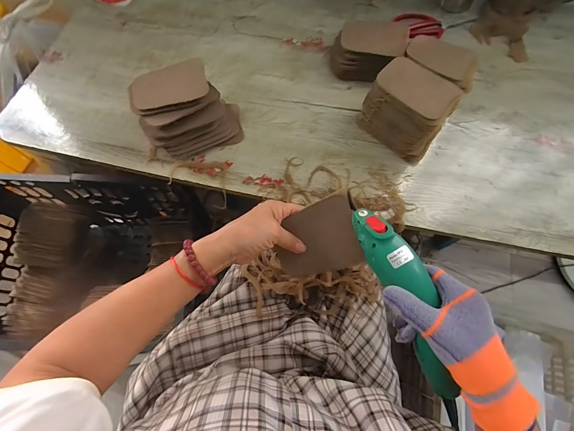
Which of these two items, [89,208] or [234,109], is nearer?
[234,109]

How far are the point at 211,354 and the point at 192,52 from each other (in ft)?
1.905

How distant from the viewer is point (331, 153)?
52.7cm

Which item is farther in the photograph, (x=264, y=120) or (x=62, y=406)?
(x=264, y=120)

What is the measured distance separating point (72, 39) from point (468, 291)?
33.73 inches

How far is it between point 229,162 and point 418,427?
443 millimetres

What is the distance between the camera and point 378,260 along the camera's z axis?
30.0cm

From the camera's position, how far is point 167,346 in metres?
0.389

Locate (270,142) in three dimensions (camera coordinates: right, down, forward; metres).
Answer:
(-0.030, -0.132, 0.531)

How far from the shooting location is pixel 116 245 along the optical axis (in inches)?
31.80

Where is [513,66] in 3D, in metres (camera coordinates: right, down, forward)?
(0.486, -0.319, 0.625)

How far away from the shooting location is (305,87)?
59.0 centimetres

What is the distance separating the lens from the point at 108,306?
284 millimetres

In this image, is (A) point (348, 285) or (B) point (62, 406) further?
(A) point (348, 285)

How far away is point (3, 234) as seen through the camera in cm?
67.0

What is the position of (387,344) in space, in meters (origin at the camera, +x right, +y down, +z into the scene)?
(0.157, 0.201, 0.455)

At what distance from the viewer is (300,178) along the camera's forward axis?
50.7cm

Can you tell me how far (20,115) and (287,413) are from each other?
0.669 meters

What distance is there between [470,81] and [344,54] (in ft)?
0.778

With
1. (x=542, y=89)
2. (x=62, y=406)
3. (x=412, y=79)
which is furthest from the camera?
(x=542, y=89)

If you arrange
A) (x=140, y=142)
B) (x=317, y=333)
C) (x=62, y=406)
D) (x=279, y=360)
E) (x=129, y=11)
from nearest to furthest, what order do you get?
(x=62, y=406) < (x=279, y=360) < (x=317, y=333) < (x=140, y=142) < (x=129, y=11)

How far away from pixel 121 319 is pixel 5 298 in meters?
0.633

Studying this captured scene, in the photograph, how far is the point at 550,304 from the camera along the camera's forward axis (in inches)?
37.04
